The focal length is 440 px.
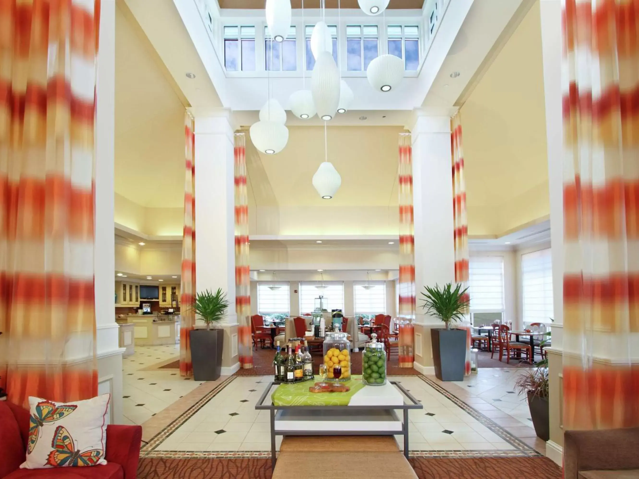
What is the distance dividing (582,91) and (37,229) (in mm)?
3841

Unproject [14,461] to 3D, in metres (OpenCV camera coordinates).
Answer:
(-1.67, 1.21, 2.37)

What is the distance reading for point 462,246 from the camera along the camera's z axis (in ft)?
25.6

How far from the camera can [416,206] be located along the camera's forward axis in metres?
8.28

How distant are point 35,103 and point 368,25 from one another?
6.86m

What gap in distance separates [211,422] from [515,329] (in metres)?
11.9

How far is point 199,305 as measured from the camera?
741 cm

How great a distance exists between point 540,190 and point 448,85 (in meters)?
5.04

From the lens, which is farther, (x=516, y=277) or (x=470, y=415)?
(x=516, y=277)

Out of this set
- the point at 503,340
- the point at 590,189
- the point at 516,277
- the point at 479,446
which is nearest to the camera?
the point at 590,189

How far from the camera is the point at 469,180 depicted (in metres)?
12.4

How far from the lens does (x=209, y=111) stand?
317 inches

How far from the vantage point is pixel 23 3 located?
3114mm

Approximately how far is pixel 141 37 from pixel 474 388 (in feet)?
23.4

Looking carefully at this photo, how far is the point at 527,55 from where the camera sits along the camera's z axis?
7469 mm

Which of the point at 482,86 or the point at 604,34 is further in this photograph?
the point at 482,86

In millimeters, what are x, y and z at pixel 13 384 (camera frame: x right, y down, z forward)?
(-2014, 953, 2852)

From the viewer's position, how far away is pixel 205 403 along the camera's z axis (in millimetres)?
5707

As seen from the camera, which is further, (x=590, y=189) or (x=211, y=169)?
(x=211, y=169)

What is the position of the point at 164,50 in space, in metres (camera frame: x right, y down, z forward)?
(-2.18, -2.66, 6.16)

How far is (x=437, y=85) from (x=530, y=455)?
18.3 feet

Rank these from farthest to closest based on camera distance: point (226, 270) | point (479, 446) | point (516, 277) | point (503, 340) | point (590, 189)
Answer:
point (516, 277), point (503, 340), point (226, 270), point (479, 446), point (590, 189)

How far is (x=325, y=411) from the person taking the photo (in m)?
3.40
